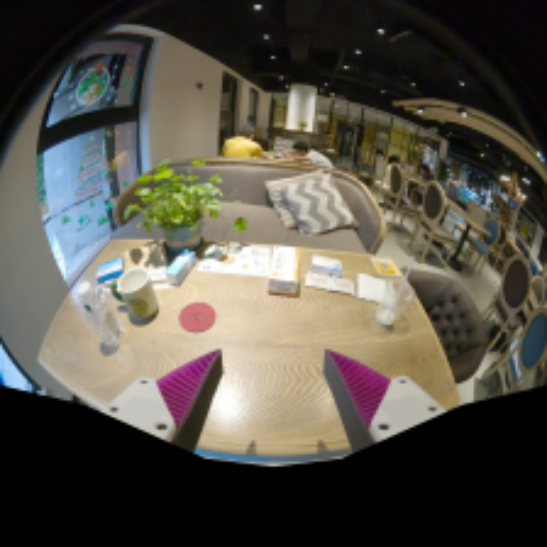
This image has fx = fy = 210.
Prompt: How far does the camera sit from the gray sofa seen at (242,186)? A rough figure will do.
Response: 150 cm

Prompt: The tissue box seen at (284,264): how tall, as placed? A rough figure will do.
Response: 5 cm

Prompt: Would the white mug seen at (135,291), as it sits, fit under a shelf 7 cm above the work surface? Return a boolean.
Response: false

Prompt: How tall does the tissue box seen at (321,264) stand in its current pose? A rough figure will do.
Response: 3 cm

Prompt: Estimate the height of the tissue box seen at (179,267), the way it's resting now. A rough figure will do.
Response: 4 cm

